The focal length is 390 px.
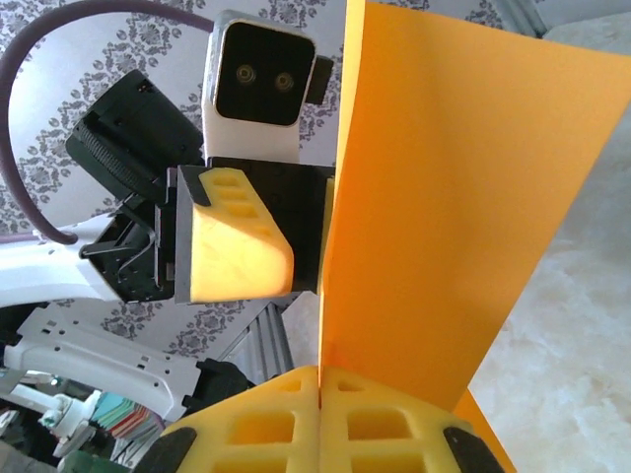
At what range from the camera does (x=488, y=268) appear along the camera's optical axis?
3.88 inches

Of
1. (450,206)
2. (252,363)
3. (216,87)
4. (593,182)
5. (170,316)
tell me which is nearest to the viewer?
(450,206)

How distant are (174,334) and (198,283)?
2.425 feet

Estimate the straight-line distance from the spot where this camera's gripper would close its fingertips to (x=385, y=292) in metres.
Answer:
0.029

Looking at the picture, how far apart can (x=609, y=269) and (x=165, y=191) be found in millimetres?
372

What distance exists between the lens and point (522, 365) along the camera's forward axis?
0.346m

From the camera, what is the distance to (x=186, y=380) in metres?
0.459

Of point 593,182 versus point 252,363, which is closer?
point 593,182

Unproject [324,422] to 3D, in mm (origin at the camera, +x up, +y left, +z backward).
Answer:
(-31, -2, -65)

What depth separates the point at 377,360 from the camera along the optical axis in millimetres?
110

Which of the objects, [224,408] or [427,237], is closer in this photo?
[224,408]

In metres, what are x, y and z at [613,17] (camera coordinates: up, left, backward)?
(0.322, -0.429, -0.554)

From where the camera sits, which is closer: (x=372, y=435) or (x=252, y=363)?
(x=372, y=435)

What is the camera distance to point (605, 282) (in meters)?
0.336

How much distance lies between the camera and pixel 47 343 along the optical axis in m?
0.406

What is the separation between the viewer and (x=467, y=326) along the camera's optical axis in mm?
106

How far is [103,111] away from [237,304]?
0.629 meters

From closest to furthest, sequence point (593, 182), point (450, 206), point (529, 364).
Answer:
point (450, 206)
point (529, 364)
point (593, 182)

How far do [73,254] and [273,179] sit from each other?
20.0cm

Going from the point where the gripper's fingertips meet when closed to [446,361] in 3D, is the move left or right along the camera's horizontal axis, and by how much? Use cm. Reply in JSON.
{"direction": "right", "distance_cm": 3.7}

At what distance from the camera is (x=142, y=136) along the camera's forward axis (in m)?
0.225

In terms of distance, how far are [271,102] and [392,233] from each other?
11.5 centimetres

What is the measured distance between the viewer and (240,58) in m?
0.167

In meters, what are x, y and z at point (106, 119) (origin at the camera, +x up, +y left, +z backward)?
(0.068, 0.117, -0.216)

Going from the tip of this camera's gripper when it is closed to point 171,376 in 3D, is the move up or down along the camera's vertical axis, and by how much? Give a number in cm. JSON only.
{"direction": "down", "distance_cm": 12.5}

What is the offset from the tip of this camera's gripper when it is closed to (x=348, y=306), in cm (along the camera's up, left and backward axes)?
(1.8, -0.8, -1.0)
